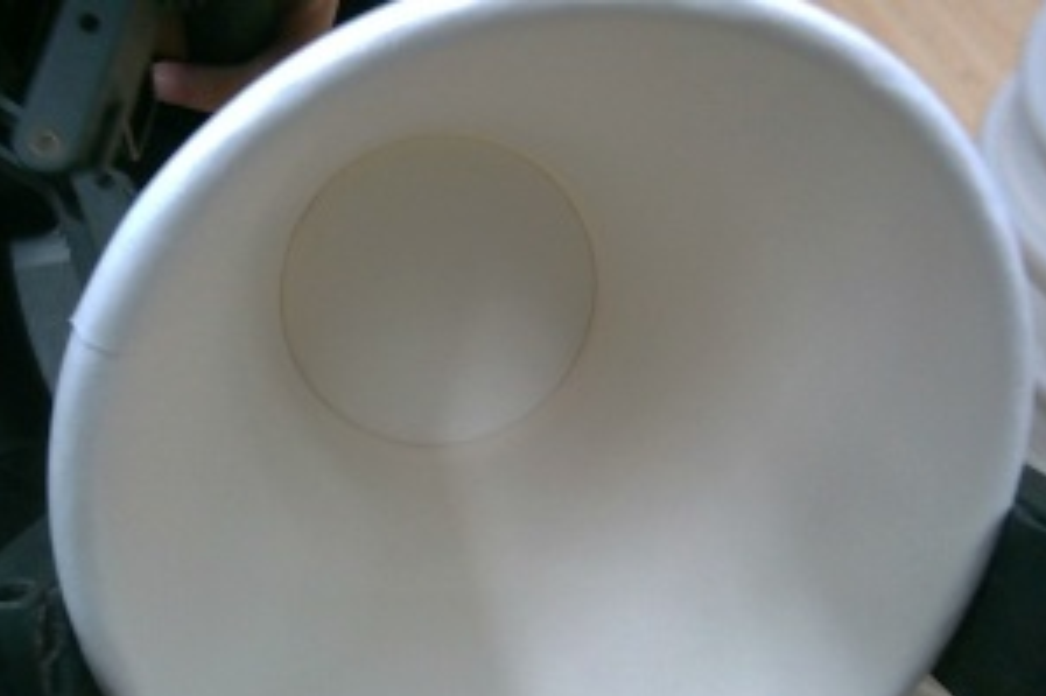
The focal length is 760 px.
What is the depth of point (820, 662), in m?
0.084
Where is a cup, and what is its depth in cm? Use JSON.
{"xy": [533, 456], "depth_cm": 11.6}
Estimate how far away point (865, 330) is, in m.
0.078
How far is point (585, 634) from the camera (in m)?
0.095
